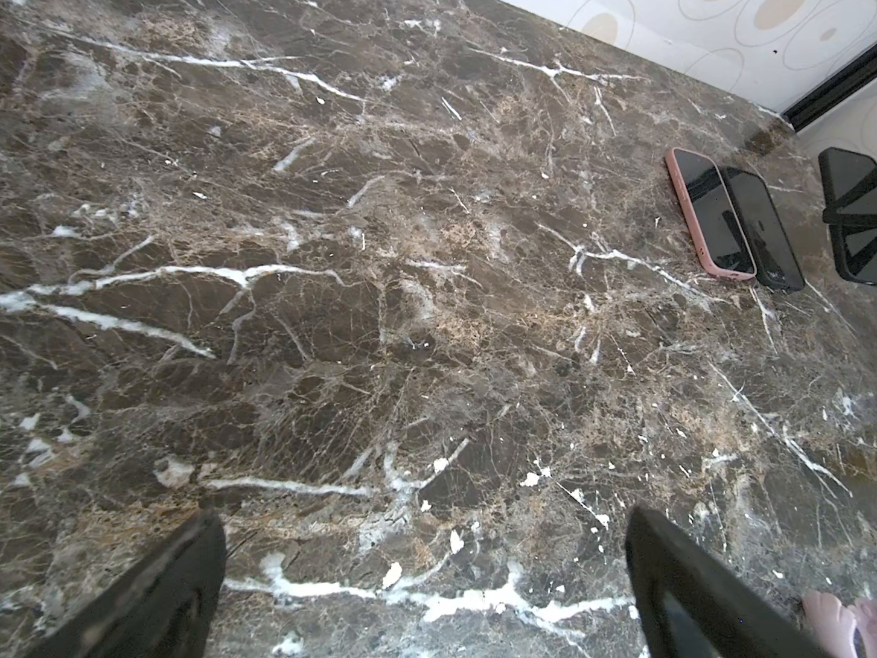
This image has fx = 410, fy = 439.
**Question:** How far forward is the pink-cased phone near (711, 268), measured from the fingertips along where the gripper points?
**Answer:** 31.8 centimetres.

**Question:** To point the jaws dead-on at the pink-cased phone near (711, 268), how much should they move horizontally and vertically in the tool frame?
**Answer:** Right 29.3 centimetres, down 6.5 centimetres.

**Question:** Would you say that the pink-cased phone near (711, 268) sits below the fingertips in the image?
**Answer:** No.

